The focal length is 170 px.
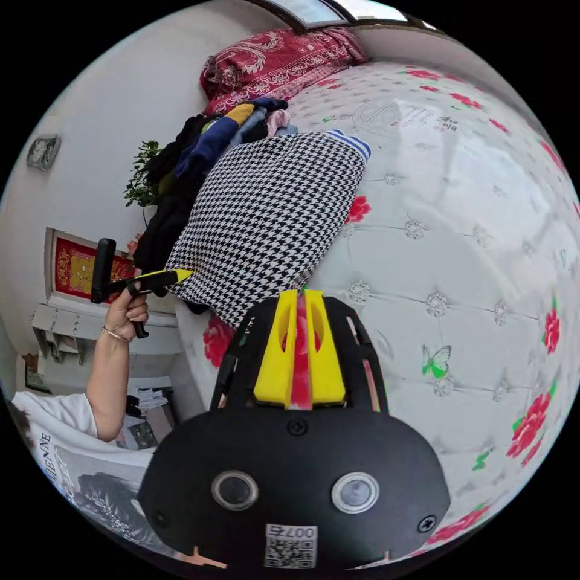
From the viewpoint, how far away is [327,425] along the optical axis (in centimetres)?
4.4

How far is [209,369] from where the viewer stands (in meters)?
0.32

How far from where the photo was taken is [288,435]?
0.04 metres

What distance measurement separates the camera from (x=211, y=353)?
0.32 m

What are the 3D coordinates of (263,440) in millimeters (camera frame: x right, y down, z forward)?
(-9, 44, 41)

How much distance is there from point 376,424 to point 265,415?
3.6 centimetres

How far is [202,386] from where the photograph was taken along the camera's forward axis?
0.33 metres

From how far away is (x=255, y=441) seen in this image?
40 millimetres

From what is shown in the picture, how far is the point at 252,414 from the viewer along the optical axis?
0.157ft

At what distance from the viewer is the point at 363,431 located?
0.04 m

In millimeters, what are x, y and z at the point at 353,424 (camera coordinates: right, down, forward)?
(20, 40, 44)

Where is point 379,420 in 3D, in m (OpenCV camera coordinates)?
(0.029, 0.041, 0.043)

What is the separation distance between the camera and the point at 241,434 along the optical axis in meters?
0.04
